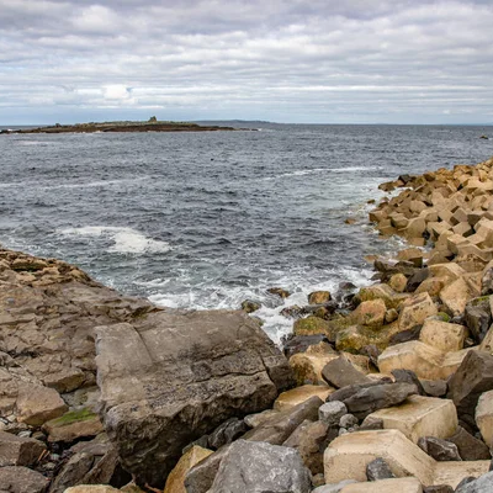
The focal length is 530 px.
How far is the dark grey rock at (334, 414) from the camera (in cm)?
583.6
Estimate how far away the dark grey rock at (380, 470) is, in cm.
452.0
